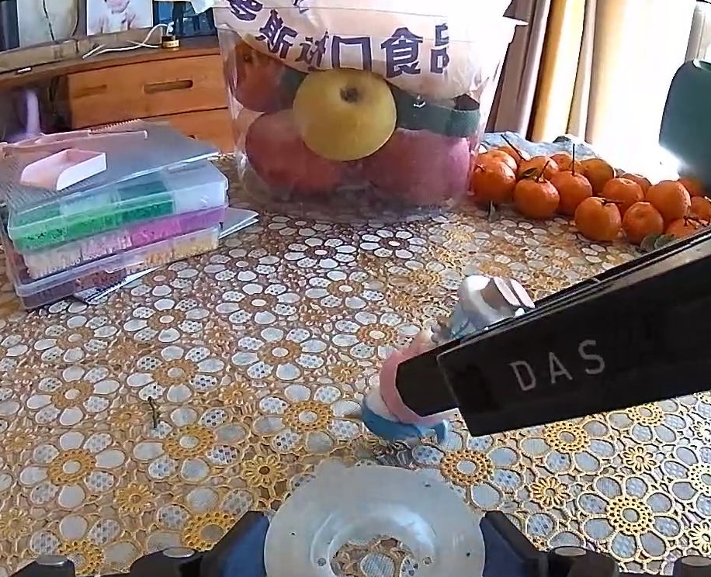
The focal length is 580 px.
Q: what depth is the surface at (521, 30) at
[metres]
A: 1.343 m
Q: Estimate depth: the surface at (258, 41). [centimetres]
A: 35.3 cm
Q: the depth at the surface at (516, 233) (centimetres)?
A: 40.2 cm
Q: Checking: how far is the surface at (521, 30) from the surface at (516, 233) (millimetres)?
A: 1170 mm
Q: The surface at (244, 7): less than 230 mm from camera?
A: no
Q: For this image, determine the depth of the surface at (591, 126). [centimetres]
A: 145.0 cm
